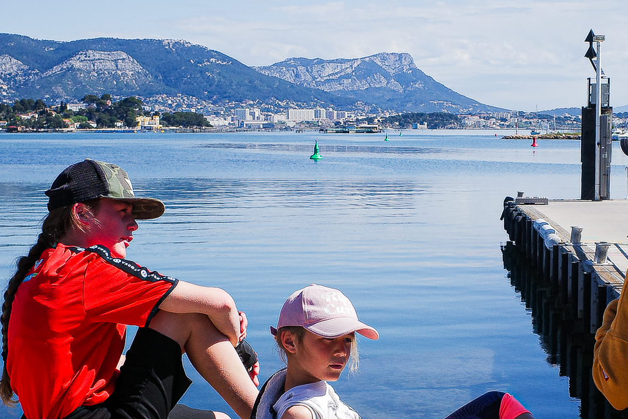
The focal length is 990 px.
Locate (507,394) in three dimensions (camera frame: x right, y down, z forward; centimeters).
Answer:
(55, 53, 291)

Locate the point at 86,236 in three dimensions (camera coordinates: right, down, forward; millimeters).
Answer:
(-732, 87, 3133)

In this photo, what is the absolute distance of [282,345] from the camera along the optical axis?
2.86 metres

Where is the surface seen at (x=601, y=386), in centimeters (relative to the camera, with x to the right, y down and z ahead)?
(80, 50, 286)

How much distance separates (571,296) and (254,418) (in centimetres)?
1293

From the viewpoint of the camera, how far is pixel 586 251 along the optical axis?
15.7 m

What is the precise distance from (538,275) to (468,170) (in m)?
45.7

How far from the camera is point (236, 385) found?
317 centimetres

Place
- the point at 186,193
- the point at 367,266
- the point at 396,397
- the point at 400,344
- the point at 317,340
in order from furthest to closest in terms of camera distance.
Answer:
the point at 186,193 → the point at 367,266 → the point at 400,344 → the point at 396,397 → the point at 317,340

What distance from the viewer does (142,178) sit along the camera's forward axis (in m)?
49.3

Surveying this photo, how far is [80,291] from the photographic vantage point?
284 cm

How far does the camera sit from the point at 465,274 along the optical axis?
20411 millimetres

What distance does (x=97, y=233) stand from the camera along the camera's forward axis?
10.3ft

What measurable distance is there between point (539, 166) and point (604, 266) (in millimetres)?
58721

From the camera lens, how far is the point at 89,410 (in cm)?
286

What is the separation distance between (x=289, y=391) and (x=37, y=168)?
61.1 meters

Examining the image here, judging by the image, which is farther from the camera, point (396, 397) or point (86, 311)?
point (396, 397)

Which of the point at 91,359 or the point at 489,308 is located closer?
the point at 91,359

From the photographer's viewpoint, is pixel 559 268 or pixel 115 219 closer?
pixel 115 219

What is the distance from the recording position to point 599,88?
29512 millimetres

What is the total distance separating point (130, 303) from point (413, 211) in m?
31.1

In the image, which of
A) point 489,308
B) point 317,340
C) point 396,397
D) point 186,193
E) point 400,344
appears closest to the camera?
point 317,340

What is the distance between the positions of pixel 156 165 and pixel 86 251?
6331 centimetres
